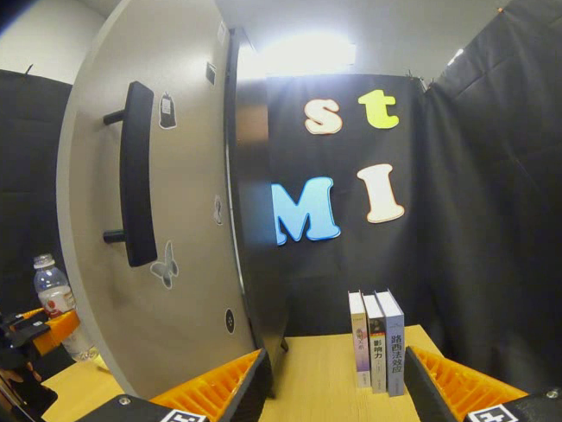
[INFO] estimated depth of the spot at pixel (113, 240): 17.3 centimeters.
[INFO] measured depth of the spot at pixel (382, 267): 99.6 centimeters.
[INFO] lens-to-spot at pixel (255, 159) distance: 61.0 centimeters.
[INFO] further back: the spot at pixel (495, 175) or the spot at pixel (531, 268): The spot at pixel (495, 175).
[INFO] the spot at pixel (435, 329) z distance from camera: 87.4 centimeters.
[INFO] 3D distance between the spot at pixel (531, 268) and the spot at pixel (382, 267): 57.1 centimeters.
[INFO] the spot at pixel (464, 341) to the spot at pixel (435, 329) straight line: 17.0 centimeters.
